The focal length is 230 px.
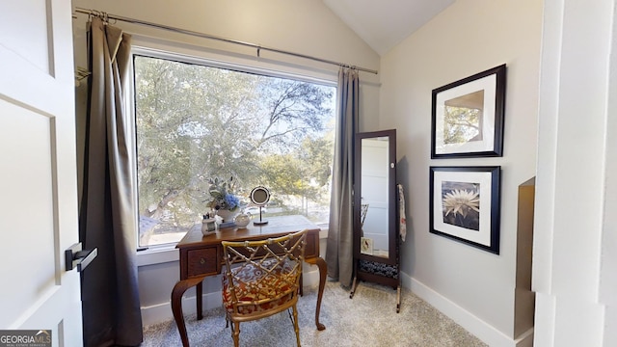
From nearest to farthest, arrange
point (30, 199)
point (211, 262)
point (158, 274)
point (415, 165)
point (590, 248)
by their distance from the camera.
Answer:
point (590, 248), point (30, 199), point (211, 262), point (158, 274), point (415, 165)

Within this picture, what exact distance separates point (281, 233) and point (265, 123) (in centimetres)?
112

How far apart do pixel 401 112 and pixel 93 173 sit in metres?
2.57

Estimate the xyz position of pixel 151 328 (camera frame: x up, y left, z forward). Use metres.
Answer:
(-1.19, 1.20, 1.73)

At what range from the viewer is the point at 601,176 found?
215 mm

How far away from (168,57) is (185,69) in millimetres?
143

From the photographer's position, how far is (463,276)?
174 centimetres

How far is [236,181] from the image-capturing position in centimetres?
213

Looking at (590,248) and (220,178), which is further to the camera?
(220,178)

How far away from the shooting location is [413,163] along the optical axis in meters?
2.16

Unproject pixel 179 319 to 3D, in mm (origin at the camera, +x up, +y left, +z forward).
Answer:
(-908, 800, 1399)

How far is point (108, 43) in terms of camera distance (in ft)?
5.05

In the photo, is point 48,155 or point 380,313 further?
point 380,313

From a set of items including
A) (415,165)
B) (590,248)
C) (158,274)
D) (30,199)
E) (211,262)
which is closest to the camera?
(590,248)

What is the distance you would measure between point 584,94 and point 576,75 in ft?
0.07

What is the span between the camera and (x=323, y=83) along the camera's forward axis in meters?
2.37

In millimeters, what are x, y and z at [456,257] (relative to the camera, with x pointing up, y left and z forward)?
(-670, -1175, 1787)

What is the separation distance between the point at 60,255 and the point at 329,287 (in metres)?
2.02

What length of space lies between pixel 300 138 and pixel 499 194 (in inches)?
67.2

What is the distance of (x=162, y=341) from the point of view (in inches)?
63.2

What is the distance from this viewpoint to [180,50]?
1800 mm

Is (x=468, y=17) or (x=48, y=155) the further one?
(x=468, y=17)

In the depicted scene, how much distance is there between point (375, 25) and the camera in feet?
7.29
